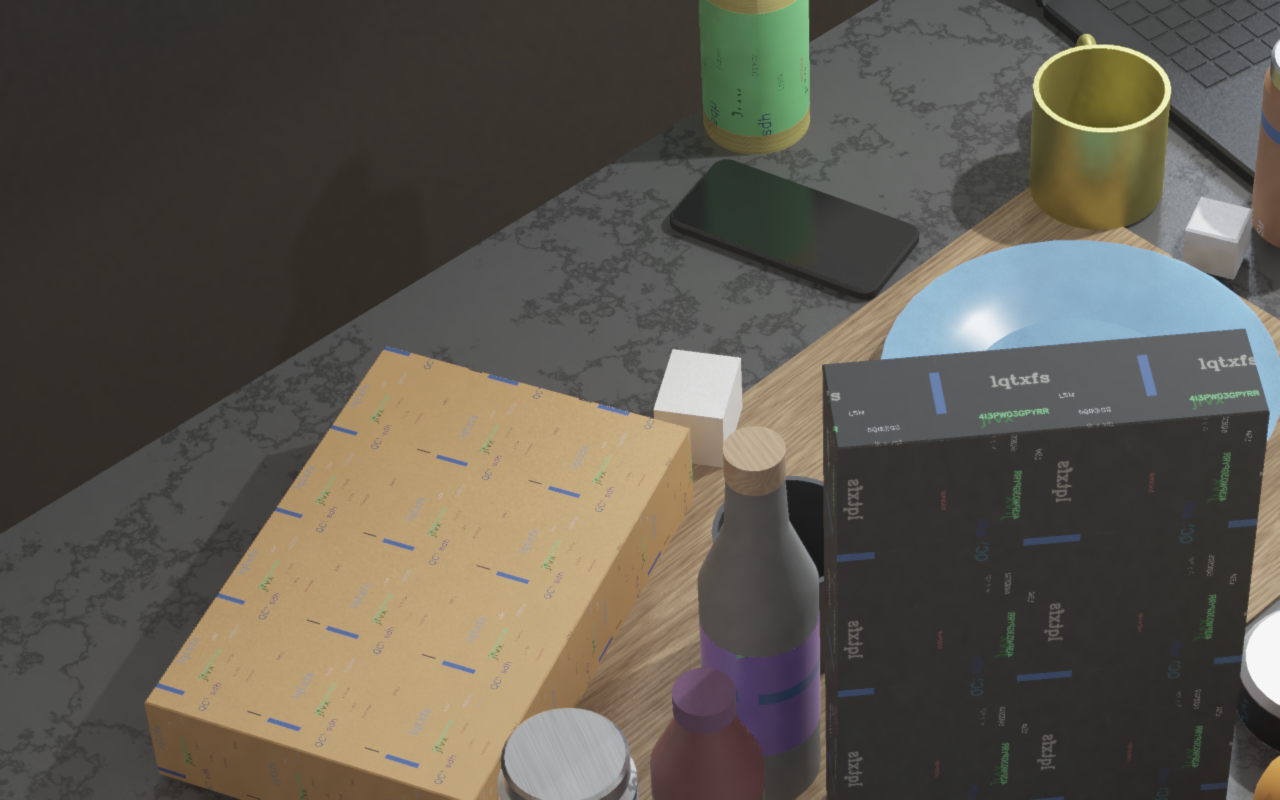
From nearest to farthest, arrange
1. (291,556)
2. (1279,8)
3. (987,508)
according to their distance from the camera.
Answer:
1. (987,508)
2. (291,556)
3. (1279,8)

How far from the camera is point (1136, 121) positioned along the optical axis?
7.172 ft

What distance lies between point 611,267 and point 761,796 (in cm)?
50.9

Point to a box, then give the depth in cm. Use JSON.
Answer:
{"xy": [422, 590], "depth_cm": 189.4}

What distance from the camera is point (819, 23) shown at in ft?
8.401

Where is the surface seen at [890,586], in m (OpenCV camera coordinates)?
(0.116, 0.086, 1.670)

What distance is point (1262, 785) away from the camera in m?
1.788

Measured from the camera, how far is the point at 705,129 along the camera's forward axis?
2242 mm

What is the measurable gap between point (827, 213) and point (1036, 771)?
50.1 cm

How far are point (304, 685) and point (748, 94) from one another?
53.2 cm

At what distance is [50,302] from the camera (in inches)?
85.64

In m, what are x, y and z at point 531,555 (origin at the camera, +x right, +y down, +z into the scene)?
(-0.057, 0.082, 1.908)

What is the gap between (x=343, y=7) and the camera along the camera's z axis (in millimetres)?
2215

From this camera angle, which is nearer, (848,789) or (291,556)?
(848,789)

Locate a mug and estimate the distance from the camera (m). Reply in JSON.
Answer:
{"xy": [1099, 136], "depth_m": 2.107}

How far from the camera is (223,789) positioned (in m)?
1.872

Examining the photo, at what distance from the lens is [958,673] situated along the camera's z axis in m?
1.717

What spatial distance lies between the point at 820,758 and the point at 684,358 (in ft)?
0.906

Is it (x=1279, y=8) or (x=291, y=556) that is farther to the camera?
(x=1279, y=8)
